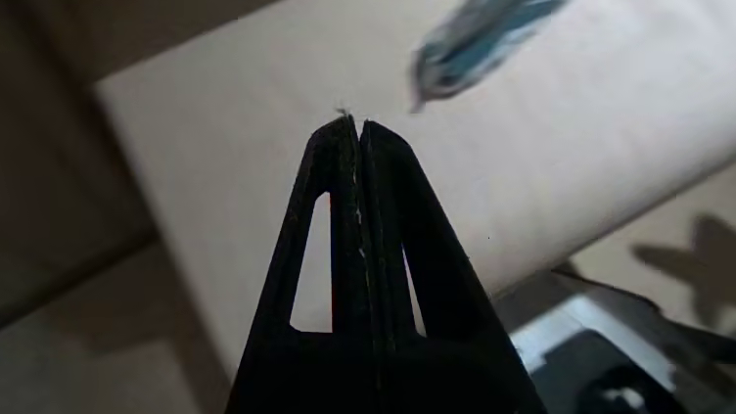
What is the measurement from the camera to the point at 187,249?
334mm

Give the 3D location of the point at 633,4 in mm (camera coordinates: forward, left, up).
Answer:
(400, -163, 126)

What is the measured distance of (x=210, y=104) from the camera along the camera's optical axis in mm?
363

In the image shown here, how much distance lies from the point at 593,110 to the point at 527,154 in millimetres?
49

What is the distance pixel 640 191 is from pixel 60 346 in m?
0.933

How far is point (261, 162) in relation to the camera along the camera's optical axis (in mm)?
353

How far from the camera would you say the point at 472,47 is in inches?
13.76

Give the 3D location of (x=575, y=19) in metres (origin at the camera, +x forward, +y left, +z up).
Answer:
(0.394, -0.126, 0.116)

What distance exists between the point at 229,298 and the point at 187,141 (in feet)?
0.309

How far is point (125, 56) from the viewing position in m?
0.371

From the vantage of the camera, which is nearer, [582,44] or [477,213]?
[477,213]

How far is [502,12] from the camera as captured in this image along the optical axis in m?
0.345

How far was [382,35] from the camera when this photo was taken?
1.259ft

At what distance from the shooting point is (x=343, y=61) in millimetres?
377

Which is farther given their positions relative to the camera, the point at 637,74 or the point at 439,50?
the point at 637,74

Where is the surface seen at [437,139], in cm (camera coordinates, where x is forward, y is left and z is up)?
(36.4, -3.9, 3.9)

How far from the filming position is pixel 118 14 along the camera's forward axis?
0.380m

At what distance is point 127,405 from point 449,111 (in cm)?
83.1

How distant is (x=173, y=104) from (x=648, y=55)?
0.283 metres

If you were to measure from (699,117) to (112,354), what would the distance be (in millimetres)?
910
